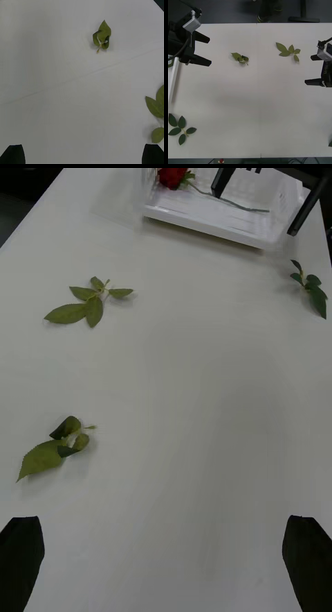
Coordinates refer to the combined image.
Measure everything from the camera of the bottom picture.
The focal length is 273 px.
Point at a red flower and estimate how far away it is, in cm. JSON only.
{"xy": [171, 175], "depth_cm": 68.7}
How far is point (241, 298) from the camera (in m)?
0.576
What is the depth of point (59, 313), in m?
0.473
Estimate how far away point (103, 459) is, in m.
0.376
